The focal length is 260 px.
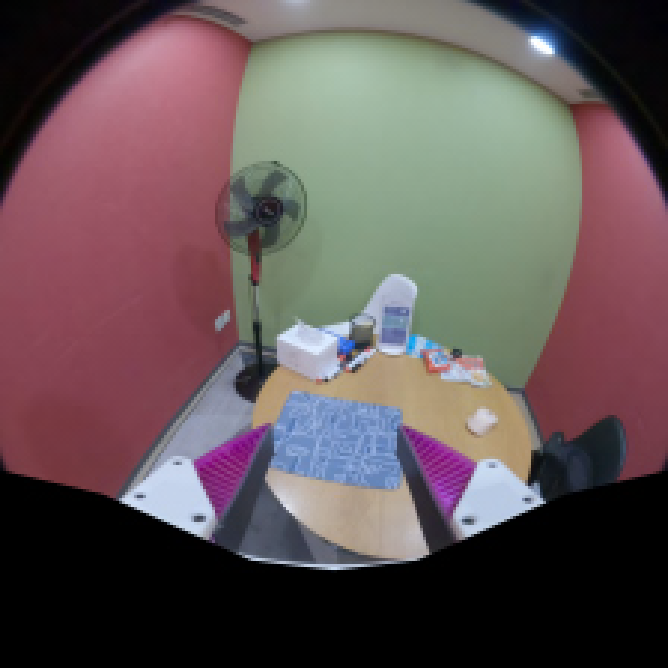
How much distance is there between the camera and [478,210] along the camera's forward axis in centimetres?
122.7

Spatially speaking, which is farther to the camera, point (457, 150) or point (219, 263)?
point (219, 263)

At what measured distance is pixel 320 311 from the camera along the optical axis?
1777mm

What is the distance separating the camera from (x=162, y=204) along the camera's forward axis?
3.044 ft

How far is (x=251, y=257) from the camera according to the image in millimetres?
1229

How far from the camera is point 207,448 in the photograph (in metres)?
1.235

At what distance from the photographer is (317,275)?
1.649 m

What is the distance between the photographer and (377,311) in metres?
1.434

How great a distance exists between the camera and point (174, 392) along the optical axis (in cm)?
131.7

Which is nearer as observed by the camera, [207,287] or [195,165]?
[195,165]

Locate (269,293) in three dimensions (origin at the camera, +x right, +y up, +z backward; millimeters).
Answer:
(-452, 276, -1780)

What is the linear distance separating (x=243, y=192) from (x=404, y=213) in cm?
88.5

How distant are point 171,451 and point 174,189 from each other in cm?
141.6

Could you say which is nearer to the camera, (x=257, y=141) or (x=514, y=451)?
(x=514, y=451)

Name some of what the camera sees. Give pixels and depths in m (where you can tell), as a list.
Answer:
- standing fan (266,210): 1.008 m
- dark chair (583,454)
- white jug (395,308): 0.823 m
- round wooden table (383,389): 0.735 m
- white box (311,350): 0.713 m

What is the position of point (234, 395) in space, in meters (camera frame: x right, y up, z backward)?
(-0.679, -0.419, -1.643)

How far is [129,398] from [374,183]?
5.639 feet

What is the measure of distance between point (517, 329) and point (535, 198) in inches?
36.85
